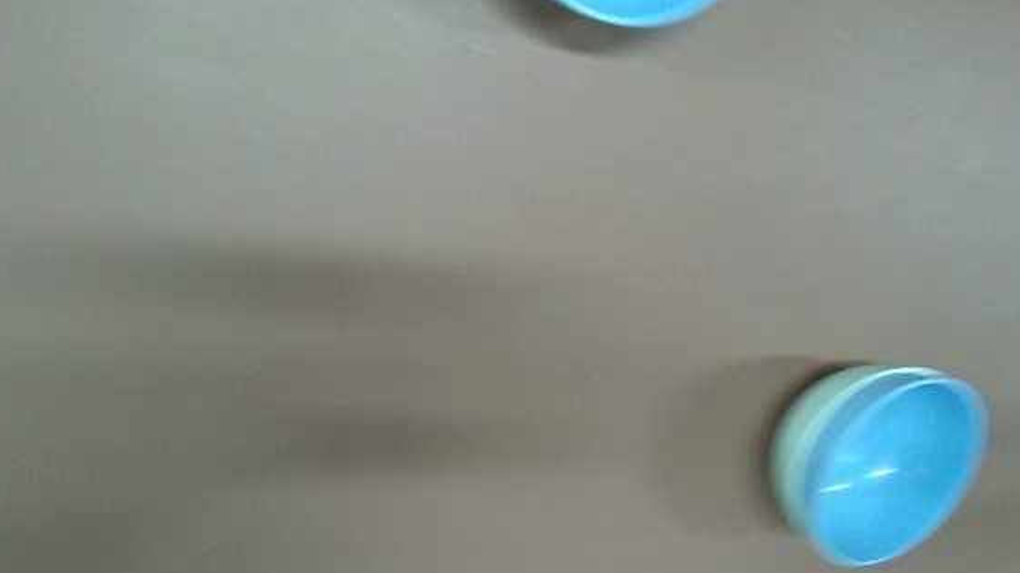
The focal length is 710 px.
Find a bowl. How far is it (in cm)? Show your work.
Position in the image: (881, 445)
Opposite edges: (770, 465), (978, 465)
Apparent span = 978 - 770 = 208 px
Real span ≈ 14.6 cm
Distance = focal length · real span / apparent span = 710 · 14.6 / 208 = 49.8 cm
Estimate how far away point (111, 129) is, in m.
0.33
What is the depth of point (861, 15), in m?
0.40
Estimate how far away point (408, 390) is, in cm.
41.0
